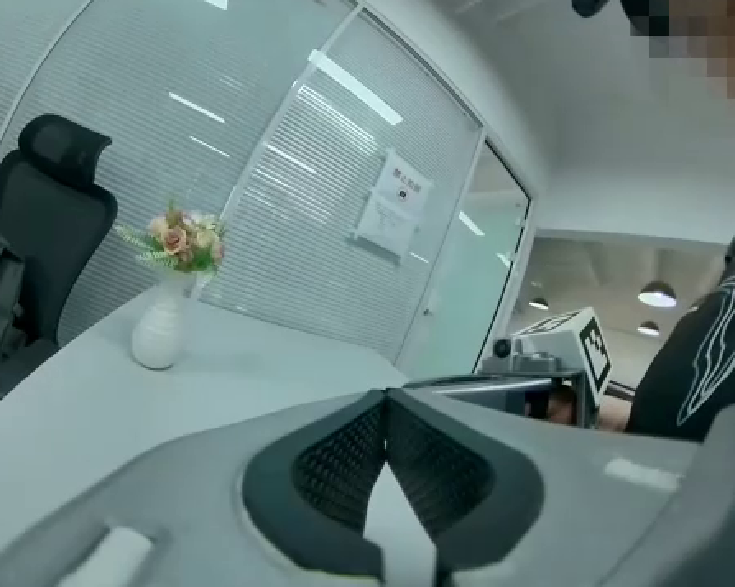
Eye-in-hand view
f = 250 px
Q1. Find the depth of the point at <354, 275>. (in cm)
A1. Somewhere near 124 centimeters.

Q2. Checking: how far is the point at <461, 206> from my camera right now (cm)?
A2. I'd estimate 149 centimeters.

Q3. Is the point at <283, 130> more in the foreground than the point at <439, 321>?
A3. Yes.

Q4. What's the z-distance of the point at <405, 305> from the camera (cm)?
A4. The camera is 144 centimeters from the point at <405, 305>.

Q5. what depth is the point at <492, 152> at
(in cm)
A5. Roughly 168 centimeters from the viewpoint.

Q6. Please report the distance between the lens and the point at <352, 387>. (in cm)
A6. That's 76 centimeters.

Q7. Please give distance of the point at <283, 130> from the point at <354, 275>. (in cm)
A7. Roughly 75 centimeters in a straight line.

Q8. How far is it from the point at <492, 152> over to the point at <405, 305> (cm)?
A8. The distance is about 148 centimeters.

